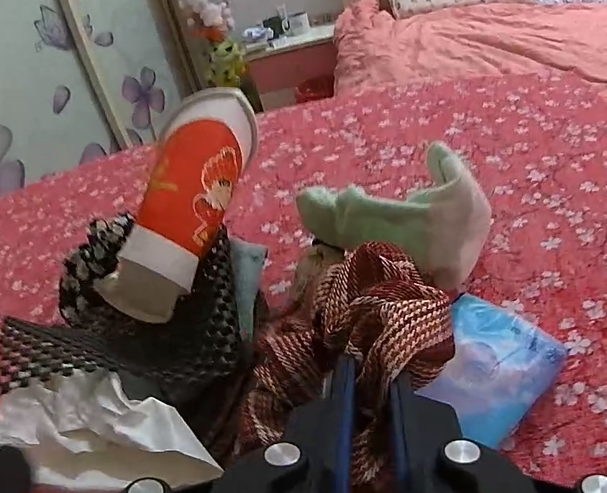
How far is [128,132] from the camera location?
5.503 feet

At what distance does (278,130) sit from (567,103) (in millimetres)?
264

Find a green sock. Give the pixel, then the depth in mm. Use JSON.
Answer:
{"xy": [410, 215], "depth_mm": 171}

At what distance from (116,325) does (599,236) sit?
0.245 metres

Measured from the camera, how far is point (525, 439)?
0.140m

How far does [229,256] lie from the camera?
20.5 centimetres

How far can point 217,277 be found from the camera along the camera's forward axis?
0.191m

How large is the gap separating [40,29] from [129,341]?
1.537 metres

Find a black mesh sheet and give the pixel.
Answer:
(121, 343)

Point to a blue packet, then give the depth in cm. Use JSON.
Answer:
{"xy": [495, 373], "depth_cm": 14.4}

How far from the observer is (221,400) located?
15.7 cm

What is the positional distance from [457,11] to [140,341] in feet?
6.153

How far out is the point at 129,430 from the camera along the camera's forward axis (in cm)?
12.3

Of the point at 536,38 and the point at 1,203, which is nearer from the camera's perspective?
the point at 1,203

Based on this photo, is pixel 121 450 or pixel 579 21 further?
pixel 579 21

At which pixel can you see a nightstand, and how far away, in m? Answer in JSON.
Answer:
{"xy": [287, 55], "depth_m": 1.859}

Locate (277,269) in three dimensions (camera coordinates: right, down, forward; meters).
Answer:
(-0.015, 0.013, 0.253)

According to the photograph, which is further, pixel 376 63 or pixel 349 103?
pixel 376 63

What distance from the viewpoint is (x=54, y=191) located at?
472 millimetres

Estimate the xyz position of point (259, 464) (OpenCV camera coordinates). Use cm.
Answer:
(-0.8, 3.6, 6.8)

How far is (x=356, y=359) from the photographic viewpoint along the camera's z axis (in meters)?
0.107

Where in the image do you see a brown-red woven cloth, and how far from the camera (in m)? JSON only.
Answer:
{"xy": [373, 322], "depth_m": 0.109}
